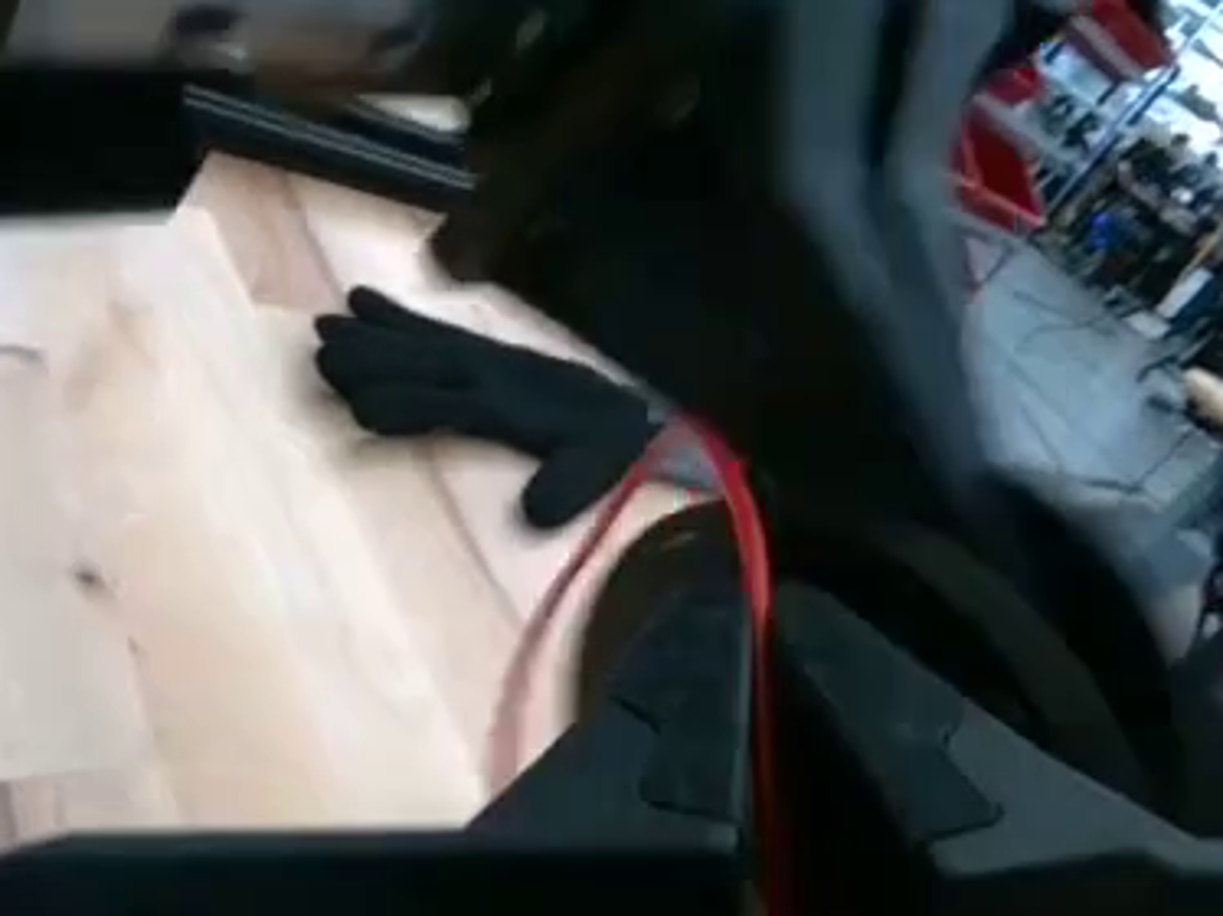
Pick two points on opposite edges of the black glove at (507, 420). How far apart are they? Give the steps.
Actual span ~ 14.5 cm
Edge pixels: (315, 324), (620, 477)
Apparent span = sqrt((620 - 315)**2 + (477 - 324)**2) = 341 px
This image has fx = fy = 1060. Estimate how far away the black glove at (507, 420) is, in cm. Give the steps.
Distance from the camera = focal length * actual span / apparent span = 1060 * 14.5 / 341 = 45.1 cm
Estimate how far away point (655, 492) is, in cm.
50.1
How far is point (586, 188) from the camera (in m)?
0.12
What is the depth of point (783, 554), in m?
0.13
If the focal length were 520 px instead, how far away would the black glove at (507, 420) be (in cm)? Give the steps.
Distance from the camera = focal length * actual span / apparent span = 520 * 14.5 / 341 = 22.1 cm
